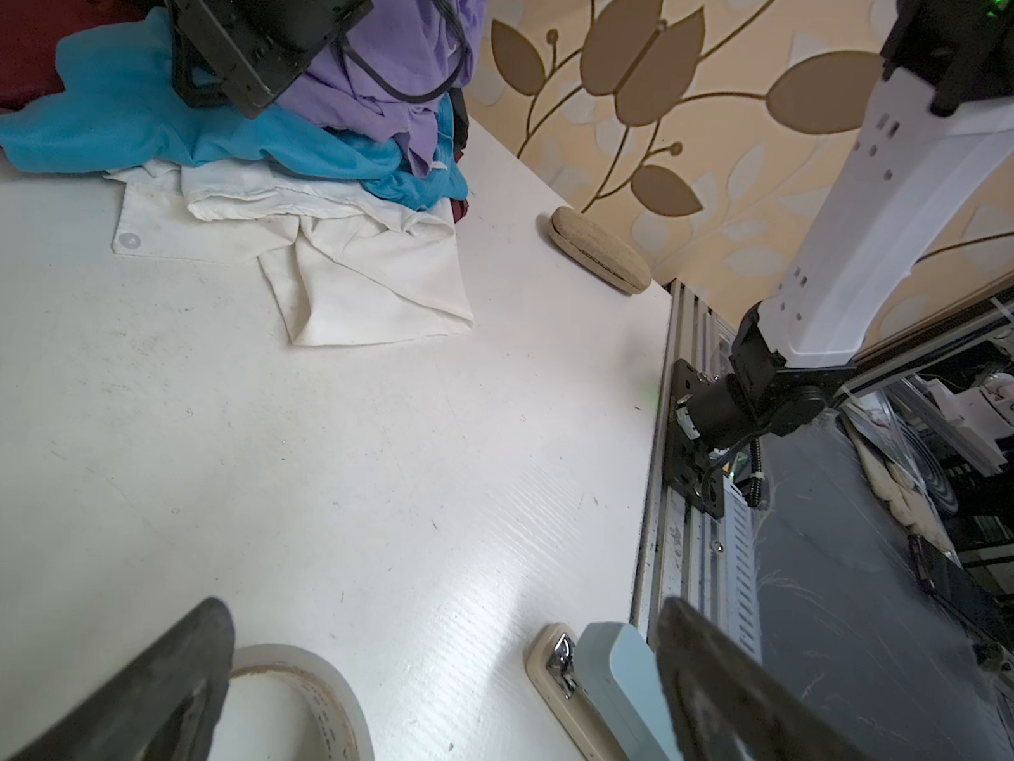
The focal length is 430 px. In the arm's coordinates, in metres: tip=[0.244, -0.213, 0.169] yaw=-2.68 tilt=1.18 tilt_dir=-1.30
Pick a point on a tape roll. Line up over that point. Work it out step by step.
Tape roll: at (293, 709)
Spot straight below the gripper: (324, 678)
Error right in the image ≈ -0.004 m
Error up in the image ≈ -0.008 m
Image right, in the arm's axes = (cos(yaw), sin(yaw)) = (cos(-2.68), sin(-2.68)) = (-0.895, -0.445)
Image up, in the arm's axes = (-sin(yaw), cos(yaw)) = (0.445, -0.895)
Move = error right × image right + error up × image up = -0.004 × (-0.895, -0.445) + (-0.008) × (0.445, -0.895) = (0.000, 0.009) m
Target = tip + move = (0.244, -0.213) + (0.000, 0.009) = (0.244, -0.204) m
Distance to move = √(0.000² + 0.009²) = 0.009 m
Lined up already (within 0.02 m)? 0.009 < 0.02, so yes
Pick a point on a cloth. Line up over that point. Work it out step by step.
Cloth: at (360, 262)
Spot straight below the gripper: (324, 678)
Error right in the image ≈ -0.011 m (measured parallel to the ground, though from here the point appears right of the landing spot)
Error up in the image ≈ 0.267 m
Image right, in the arm's axes = (cos(yaw), sin(yaw)) = (cos(-2.68), sin(-2.68)) = (-0.895, -0.445)
Image up, in the arm's axes = (-sin(yaw), cos(yaw)) = (0.445, -0.895)
Move = error right × image right + error up × image up = -0.011 × (-0.895, -0.445) + 0.267 × (0.445, -0.895) = (0.129, -0.234) m
Target = tip + move = (0.244, -0.213) + (0.129, -0.234) = (0.373, -0.447) m
Distance to move = √(0.129² + (-0.234)²) = 0.267 m
Lined up already (within 0.02 m)? 0.267 ≥ 0.02, so no
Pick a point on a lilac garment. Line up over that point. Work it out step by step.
Lilac garment: at (403, 40)
Spot straight below the gripper: (324, 678)
Error right in the image ≈ -0.024 m (measured parallel to the ground, though from here the point appears right of the landing spot)
Error up in the image ≈ 0.422 m
Image right, in the arm's axes = (cos(yaw), sin(yaw)) = (cos(-2.68), sin(-2.68)) = (-0.895, -0.445)
Image up, in the arm's axes = (-sin(yaw), cos(yaw)) = (0.445, -0.895)
Move = error right × image right + error up × image up = -0.024 × (-0.895, -0.445) + 0.422 × (0.445, -0.895) = (0.209, -0.367) m
Target = tip + move = (0.244, -0.213) + (0.209, -0.367) = (0.453, -0.580) m
Distance to move = √(0.209² + (-0.367)²) = 0.422 m
Lined up already (within 0.02 m)? 0.422 ≥ 0.02, so no
